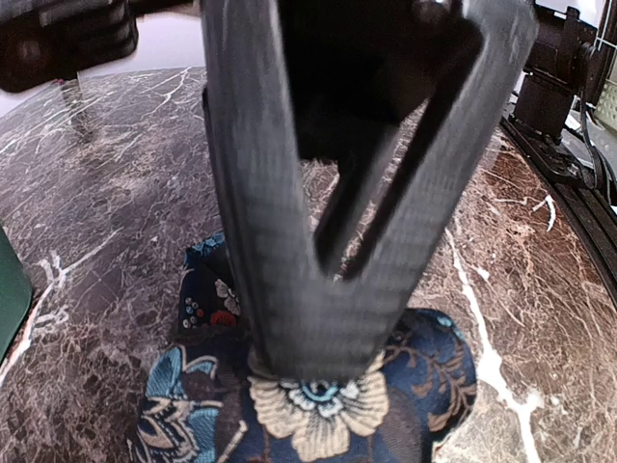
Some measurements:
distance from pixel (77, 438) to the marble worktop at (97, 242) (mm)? About 111 millimeters
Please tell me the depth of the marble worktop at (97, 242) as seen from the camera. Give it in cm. About 16.8 centimeters
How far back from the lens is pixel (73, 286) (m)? About 0.143 meters
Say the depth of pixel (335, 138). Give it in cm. About 9.8 centimeters
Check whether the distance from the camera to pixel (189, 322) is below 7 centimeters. Nope
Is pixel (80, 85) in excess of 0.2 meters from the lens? Yep
